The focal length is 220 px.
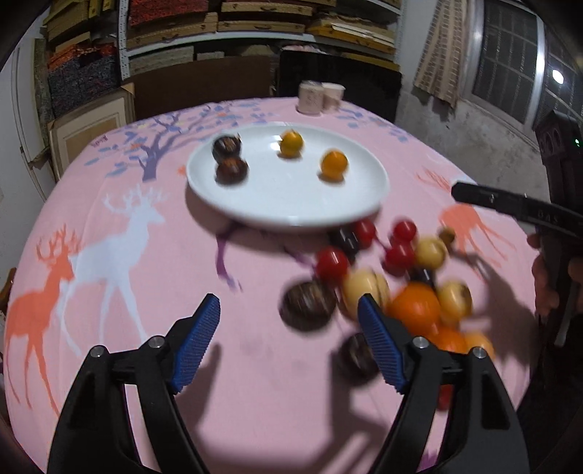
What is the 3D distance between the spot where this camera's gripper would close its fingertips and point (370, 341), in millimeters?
55

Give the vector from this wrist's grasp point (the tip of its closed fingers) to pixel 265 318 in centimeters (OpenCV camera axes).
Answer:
(-1.7, 2.5, 3.4)

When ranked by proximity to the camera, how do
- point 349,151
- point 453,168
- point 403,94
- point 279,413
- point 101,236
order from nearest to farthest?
point 279,413, point 101,236, point 349,151, point 453,168, point 403,94

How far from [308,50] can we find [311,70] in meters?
0.188

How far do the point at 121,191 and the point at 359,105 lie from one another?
1.617 metres

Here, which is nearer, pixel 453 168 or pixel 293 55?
pixel 453 168

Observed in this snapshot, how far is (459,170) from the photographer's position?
39.3 cm

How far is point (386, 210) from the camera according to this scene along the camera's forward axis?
26.9 centimetres

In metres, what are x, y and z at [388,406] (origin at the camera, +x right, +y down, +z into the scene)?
(0.073, 0.121, 0.117)

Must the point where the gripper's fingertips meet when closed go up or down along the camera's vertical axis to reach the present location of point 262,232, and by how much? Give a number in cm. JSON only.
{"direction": "up", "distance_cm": 4.3}

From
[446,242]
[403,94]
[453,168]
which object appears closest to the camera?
[446,242]

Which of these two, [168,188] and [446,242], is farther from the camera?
[168,188]

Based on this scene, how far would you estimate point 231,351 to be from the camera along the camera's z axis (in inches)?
5.64

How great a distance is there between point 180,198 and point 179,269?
0.360ft

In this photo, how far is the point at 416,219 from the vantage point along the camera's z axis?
0.866 ft

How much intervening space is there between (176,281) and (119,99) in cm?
133.2

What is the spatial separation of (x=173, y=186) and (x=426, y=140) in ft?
5.871

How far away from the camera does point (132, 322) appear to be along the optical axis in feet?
0.464

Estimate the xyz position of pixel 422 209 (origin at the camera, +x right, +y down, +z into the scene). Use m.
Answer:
(0.196, -0.045, 0.282)

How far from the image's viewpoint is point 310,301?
0.509 feet

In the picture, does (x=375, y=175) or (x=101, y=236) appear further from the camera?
(x=375, y=175)

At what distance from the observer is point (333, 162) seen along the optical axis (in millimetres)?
275

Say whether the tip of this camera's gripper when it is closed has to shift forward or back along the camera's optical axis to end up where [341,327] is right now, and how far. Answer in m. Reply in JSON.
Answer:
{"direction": "forward", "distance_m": 0.033}

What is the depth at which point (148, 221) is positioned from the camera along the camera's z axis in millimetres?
222

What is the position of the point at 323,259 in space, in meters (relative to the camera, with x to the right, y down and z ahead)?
(0.028, 0.015, 0.178)

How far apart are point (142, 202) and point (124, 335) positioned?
177 millimetres

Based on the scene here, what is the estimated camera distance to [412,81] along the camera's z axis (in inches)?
48.71
